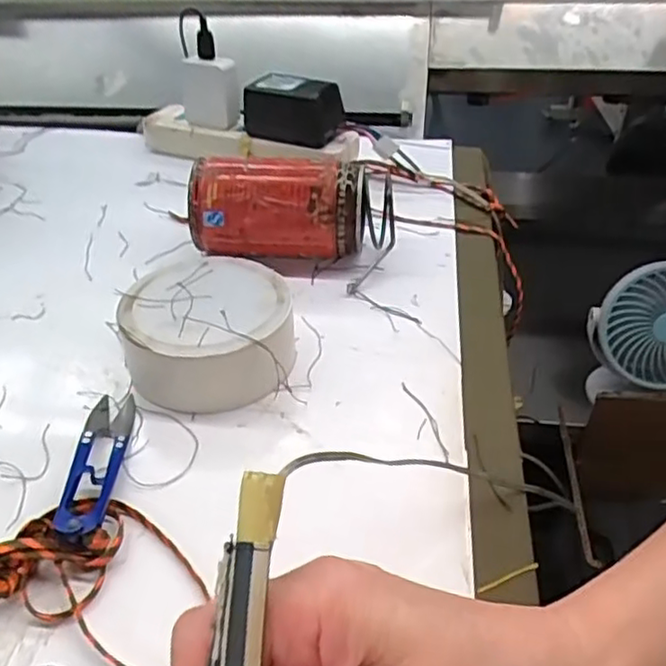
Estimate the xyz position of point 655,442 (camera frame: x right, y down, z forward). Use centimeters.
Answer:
(47.5, 16.1, 97.3)

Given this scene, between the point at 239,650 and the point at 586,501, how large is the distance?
987mm

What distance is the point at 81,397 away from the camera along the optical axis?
352mm

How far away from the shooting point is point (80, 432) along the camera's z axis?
32.0 cm

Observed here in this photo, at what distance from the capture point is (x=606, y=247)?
1431 mm

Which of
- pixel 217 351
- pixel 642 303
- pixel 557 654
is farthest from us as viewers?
pixel 642 303

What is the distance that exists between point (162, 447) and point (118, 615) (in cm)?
8.7

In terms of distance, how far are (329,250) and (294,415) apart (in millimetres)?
142

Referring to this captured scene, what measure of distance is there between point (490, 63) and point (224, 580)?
81.6 cm

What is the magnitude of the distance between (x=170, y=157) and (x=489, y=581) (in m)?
0.476

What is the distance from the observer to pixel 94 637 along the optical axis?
240 millimetres

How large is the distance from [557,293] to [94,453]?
1.115m

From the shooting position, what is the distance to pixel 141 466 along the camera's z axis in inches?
12.09

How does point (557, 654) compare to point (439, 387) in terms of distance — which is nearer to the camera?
point (557, 654)

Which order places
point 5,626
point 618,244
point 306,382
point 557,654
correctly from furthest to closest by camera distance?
point 618,244 → point 306,382 → point 5,626 → point 557,654

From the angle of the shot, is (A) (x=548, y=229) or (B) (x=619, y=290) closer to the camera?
(B) (x=619, y=290)

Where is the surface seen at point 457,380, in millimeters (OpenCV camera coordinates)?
(67, 26, 357)

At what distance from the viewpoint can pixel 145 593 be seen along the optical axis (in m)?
0.257

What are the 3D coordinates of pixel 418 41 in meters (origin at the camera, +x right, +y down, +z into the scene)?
(0.104, -0.354, 0.804)

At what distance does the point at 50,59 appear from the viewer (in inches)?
39.60

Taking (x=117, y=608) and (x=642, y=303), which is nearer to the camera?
(x=117, y=608)

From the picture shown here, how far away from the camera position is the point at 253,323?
337 millimetres

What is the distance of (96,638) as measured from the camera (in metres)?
0.240
